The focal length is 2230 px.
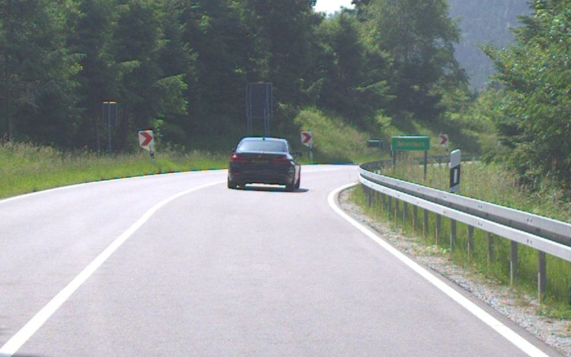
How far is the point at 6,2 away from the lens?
79.7 meters

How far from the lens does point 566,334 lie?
16749 millimetres

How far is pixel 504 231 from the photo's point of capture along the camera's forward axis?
78.3 ft

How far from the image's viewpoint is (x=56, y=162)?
60087 millimetres

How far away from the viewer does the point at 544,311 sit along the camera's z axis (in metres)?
18.9

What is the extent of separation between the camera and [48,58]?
78406 mm

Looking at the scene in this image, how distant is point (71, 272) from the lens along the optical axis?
22.3 m

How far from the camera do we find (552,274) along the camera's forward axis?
21.7 m

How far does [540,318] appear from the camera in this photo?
1821 centimetres
